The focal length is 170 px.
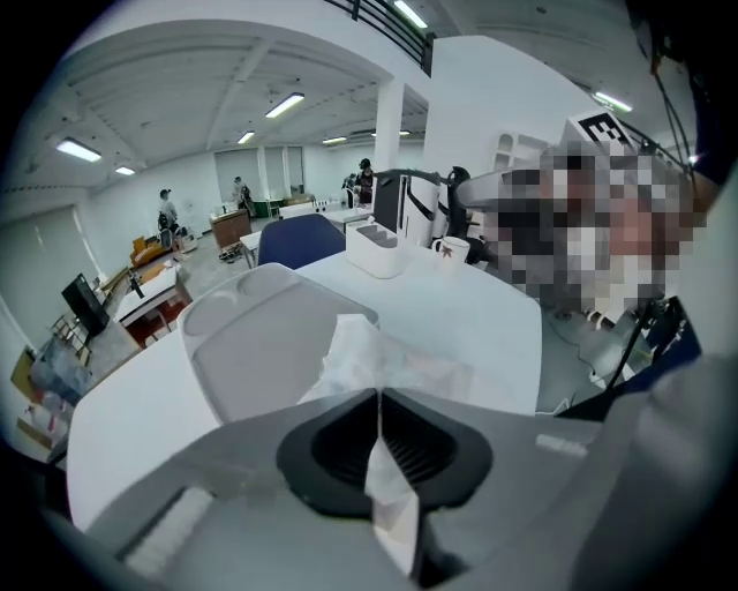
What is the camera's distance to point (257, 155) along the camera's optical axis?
3731 millimetres

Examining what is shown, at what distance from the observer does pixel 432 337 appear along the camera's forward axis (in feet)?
0.940

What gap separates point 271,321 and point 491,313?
41.4 centimetres

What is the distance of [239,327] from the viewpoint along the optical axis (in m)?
0.185

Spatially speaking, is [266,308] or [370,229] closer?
[266,308]

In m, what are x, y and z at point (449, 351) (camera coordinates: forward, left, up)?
(0.264, -0.122, -0.082)

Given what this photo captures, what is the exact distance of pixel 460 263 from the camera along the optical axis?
442mm

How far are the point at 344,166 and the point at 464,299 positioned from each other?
6165 mm

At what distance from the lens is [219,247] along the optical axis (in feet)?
8.939

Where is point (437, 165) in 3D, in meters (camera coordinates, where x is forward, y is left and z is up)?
(2.192, -0.981, 2.088)

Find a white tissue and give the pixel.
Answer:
[367, 357]

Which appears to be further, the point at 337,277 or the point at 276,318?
the point at 337,277

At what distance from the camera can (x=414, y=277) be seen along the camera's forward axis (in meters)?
0.442

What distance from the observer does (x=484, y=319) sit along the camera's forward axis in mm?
326

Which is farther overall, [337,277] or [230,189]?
[230,189]

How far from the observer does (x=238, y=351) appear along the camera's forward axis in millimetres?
160

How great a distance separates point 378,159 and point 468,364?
2516 mm

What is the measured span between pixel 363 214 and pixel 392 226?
49.3 centimetres

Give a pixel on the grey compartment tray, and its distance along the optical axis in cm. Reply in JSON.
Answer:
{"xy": [248, 341], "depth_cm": 17.2}
